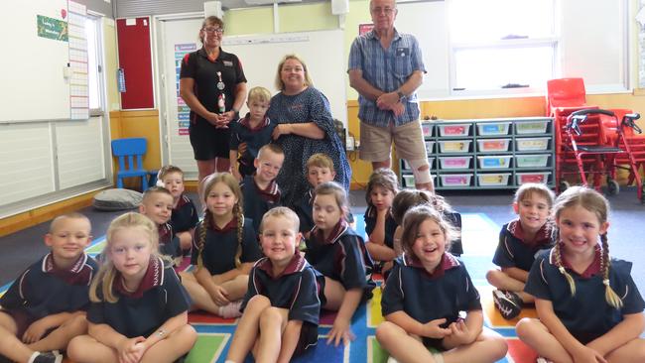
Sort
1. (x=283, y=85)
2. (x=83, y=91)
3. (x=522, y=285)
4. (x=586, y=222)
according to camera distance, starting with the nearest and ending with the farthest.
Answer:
(x=586, y=222) < (x=522, y=285) < (x=283, y=85) < (x=83, y=91)

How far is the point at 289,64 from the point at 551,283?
6.00 ft

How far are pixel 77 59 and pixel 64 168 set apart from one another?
41.9 inches

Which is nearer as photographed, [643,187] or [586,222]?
[586,222]

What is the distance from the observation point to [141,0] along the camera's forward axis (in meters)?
5.70

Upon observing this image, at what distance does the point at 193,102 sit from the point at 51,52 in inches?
86.0

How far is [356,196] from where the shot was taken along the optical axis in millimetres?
5152

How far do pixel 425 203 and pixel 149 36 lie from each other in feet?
15.0

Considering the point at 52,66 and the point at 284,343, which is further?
the point at 52,66

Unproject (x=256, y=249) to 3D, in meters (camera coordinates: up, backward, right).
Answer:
(-0.30, -2.27, -0.29)

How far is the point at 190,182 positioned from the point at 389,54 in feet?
11.7

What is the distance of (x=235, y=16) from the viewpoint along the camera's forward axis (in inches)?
219

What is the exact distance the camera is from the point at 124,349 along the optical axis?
1575 mm

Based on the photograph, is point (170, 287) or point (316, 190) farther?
point (316, 190)

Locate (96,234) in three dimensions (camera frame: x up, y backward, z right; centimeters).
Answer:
(-40, -384, -170)

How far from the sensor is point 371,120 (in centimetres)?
311

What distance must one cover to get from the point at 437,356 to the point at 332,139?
5.28ft

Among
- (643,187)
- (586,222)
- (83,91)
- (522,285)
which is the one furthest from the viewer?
(83,91)

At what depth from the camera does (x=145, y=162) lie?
19.7ft

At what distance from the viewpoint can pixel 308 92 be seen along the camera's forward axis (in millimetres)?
2955

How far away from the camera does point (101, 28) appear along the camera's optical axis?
5.55 metres

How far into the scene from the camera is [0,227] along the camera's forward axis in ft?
13.0

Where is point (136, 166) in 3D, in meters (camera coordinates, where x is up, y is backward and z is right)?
(0.18, -5.89, -2.16)
